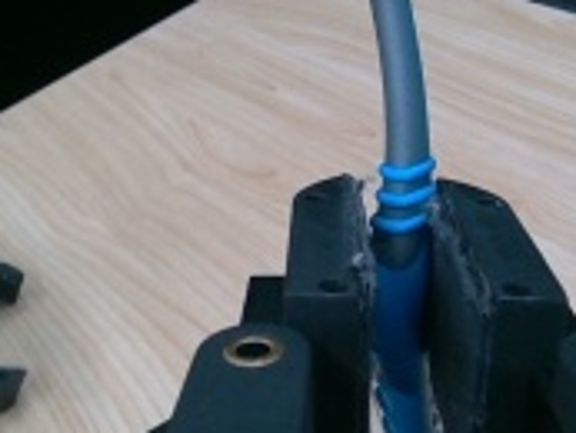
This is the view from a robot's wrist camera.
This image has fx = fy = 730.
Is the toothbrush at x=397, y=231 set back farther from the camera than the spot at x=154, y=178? no
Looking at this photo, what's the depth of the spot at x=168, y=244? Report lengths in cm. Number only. 41.5
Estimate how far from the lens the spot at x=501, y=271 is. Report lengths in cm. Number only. 8.0
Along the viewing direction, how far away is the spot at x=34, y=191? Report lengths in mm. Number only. 487
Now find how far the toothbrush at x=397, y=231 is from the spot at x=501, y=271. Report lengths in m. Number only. 0.018
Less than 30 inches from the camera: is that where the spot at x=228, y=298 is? yes
